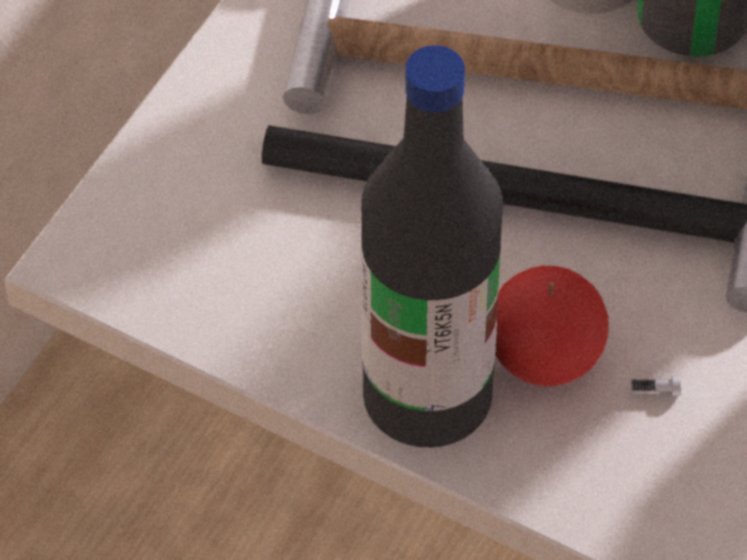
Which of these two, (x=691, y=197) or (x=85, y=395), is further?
(x=85, y=395)

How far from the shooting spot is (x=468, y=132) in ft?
6.151

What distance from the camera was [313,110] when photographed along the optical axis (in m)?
1.879

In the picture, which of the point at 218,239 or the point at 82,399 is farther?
the point at 82,399

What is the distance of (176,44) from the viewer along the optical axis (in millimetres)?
2589

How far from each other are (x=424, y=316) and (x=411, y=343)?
0.028 meters

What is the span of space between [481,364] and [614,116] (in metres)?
0.256

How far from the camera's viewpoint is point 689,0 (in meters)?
1.858

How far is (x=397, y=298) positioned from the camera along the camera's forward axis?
5.335 feet

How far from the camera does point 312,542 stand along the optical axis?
8.174 feet

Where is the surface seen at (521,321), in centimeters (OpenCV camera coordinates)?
(8.5, 2.4, 172.2)

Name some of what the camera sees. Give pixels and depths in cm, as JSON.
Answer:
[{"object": "bottle", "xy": [430, 268], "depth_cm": 159.5}]

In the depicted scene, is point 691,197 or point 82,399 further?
point 82,399

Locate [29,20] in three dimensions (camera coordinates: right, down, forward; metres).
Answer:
(-0.263, -0.199, 2.305)

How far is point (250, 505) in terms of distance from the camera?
2.512 m

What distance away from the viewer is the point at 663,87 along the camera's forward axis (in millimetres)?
1871

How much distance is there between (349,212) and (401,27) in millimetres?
132

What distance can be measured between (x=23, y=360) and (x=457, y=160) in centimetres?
107.7
